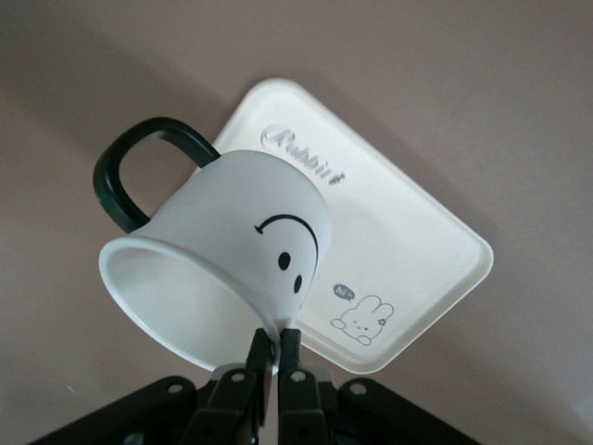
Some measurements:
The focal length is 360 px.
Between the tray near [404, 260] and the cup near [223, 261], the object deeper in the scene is the tray.
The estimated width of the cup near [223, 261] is 0.098 m.
